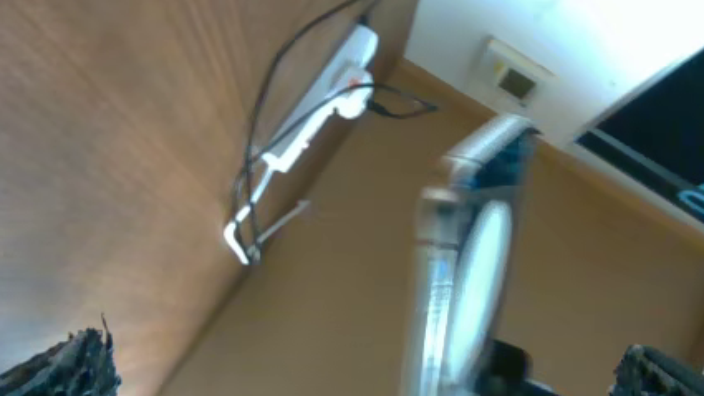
Q: What distance is point (517, 55) from the camera at? Give it in centimeters.
A: 88.5
Q: Which is nearer to us in this shot, point (199, 171) or point (696, 154)?
A: point (199, 171)
Q: Distance from camera: which is greater, point (701, 363) or point (279, 47)?
A: point (701, 363)
Q: What's the z-distance of point (211, 120) from the camera? Give it in centimeters.
A: 44.2
Q: camera to point (267, 383) distance pls
Give it in centimeters.
A: 92.6
Q: How much distance lies between point (701, 363) and point (696, 154), point to point? Give it in centimeters.
A: 37.6
